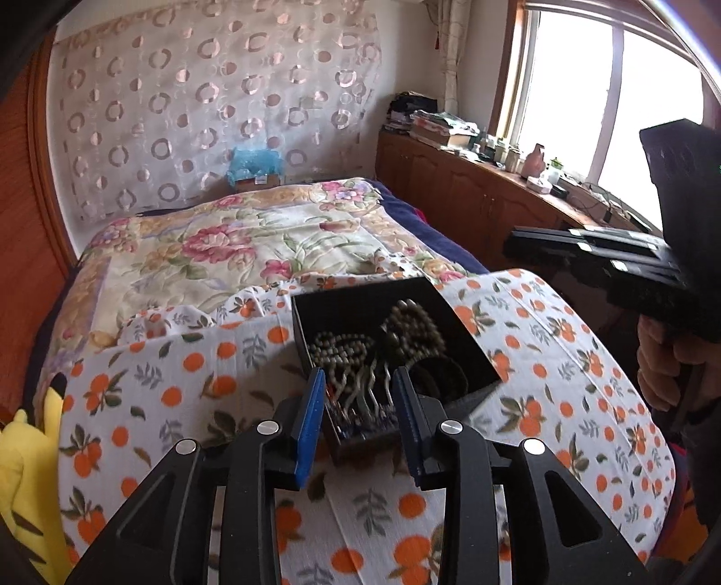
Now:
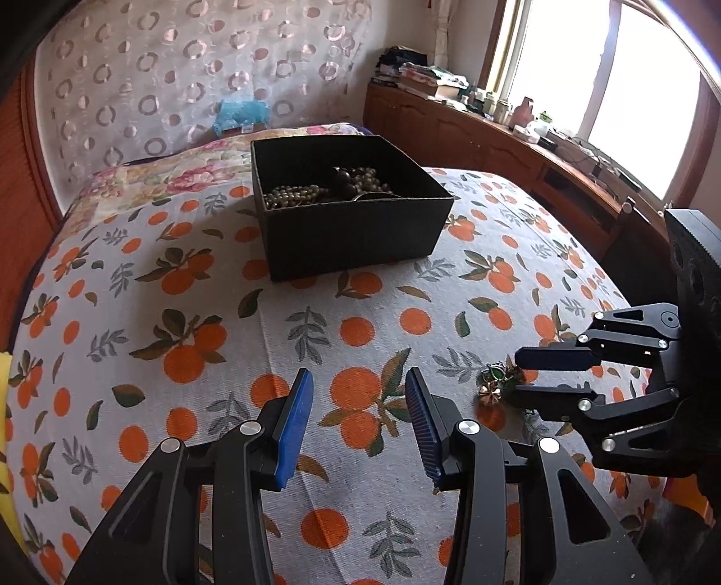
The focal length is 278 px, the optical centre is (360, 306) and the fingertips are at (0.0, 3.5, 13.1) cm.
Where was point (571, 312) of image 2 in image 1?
[586, 435]
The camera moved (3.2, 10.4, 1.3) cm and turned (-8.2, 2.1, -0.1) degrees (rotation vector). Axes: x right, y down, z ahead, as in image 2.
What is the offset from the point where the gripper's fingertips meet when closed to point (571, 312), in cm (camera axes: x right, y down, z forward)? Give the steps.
Match in image 1: (586, 435)
Lens distortion: too large to triangulate
Depth by eye ≈ 21.1 cm
Right of the camera ≈ 20.4 cm
Down from the camera ≈ 0.6 cm
Offset = (right, down, depth) − fingertips = (20.4, 0.6, 21.1) − (0.0, 3.5, 13.1) = (20.4, -2.9, 8.0) cm
Between the fingers? no
